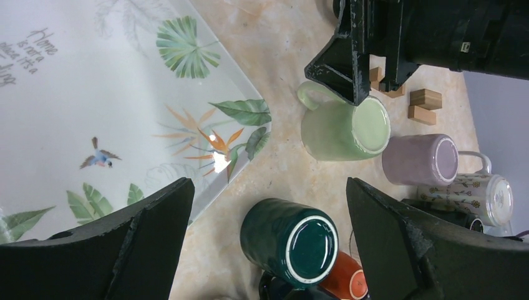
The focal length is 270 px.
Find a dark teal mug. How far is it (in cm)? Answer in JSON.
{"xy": [289, 234], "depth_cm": 26.7}
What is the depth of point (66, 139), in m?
0.243
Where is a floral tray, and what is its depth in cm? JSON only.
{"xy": [135, 110], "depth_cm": 27.3}
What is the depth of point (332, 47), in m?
0.244
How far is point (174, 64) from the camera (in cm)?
29.6
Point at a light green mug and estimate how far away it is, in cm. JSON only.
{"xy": [346, 129], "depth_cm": 31.9}
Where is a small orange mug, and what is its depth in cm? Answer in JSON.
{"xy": [344, 282], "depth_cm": 35.0}
